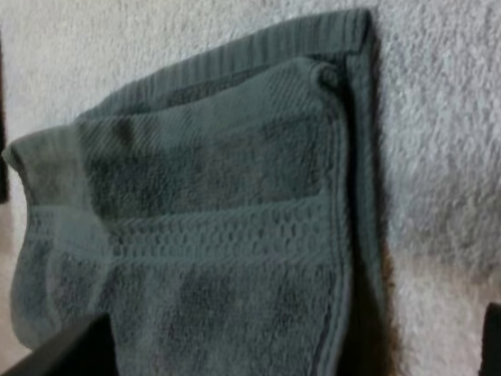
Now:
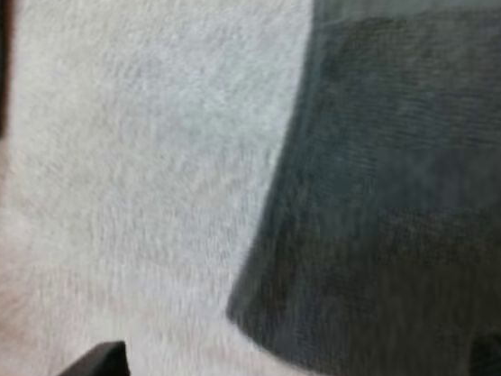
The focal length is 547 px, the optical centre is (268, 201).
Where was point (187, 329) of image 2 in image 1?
out of view
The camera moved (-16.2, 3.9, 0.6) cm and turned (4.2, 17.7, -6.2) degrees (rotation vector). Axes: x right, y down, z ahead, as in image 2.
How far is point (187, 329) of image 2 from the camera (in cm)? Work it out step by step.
Match in image 1: out of view, so can't triangulate
Estimated depth ≈ 27.9 cm
